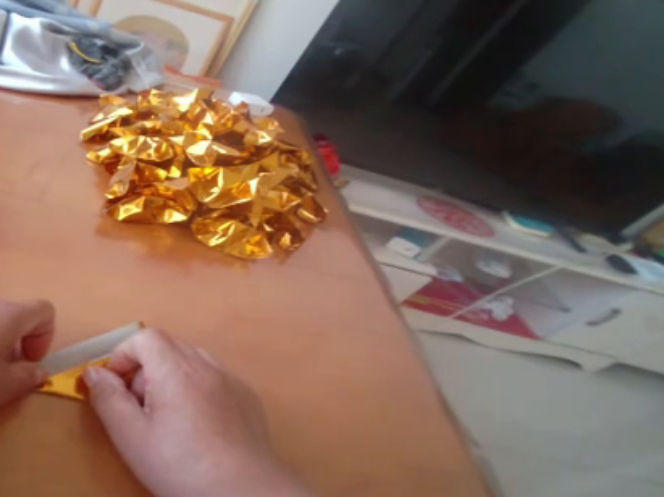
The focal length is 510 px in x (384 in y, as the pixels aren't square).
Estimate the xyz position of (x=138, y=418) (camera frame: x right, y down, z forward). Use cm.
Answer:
(-10.1, 12.4, 27.1)

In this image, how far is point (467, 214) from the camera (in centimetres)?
184.3

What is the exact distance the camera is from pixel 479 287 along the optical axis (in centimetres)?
227.4

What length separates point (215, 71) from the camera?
1.441 meters

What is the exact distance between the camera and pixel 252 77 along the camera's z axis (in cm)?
140.1

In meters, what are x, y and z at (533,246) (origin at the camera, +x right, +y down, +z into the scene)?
(0.549, -0.015, 1.855)

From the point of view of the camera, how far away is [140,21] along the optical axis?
4.305 feet

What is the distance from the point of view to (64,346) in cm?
31.1

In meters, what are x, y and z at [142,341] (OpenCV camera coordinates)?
(-0.110, 0.076, 0.298)

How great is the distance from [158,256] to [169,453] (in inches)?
11.13

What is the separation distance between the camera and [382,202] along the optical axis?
1665mm

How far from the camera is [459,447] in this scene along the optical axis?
46.0 centimetres

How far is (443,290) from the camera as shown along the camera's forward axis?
2194 mm
